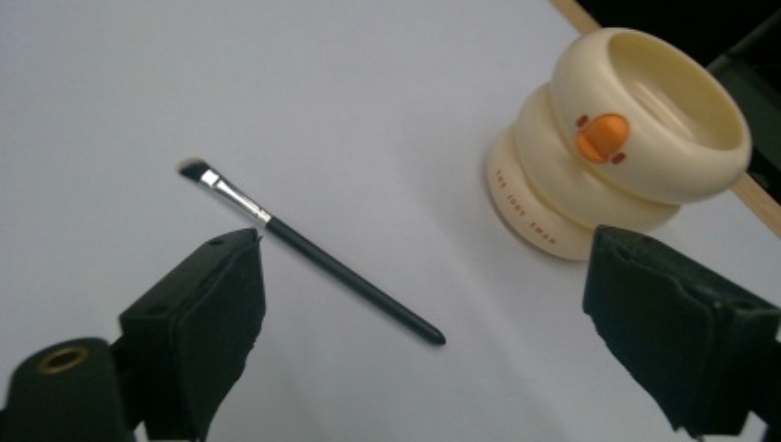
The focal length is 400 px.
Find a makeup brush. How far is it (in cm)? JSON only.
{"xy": [196, 170], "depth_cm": 20.1}
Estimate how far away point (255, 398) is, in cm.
16.2
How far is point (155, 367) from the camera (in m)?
0.060
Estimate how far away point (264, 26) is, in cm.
26.8
